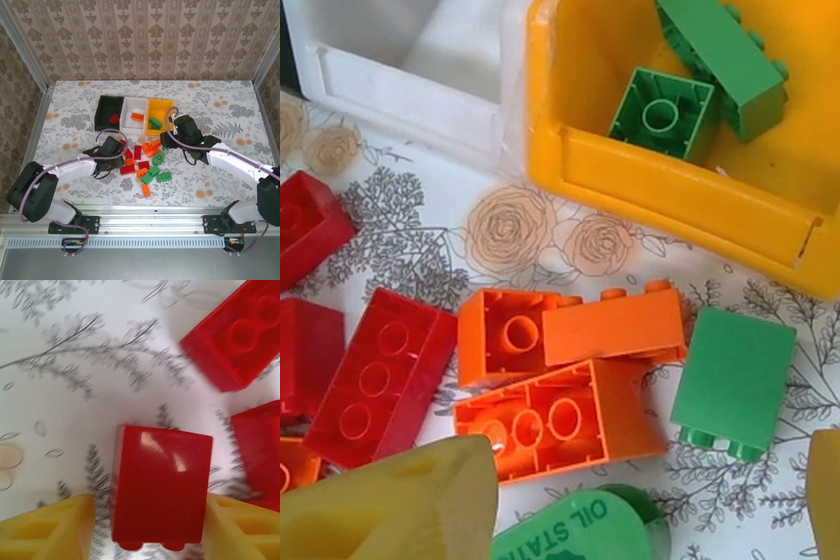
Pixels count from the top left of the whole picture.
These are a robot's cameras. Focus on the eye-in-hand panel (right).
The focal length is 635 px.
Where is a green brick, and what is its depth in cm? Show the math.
Pixel: (734, 381)
Edge pixels: (718, 439), (751, 317)
Apparent span = sqrt((751 - 718)^2 + (439 - 317)^2) = 126 px
True span ≈ 3.9 cm
Distance = focal length * true span / apparent span = 635 * 3.9 / 126 = 19.7 cm
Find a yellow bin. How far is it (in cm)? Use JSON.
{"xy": [607, 44], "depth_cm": 23.2}
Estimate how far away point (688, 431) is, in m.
0.197
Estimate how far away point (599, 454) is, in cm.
19.9
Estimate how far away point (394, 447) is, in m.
0.230
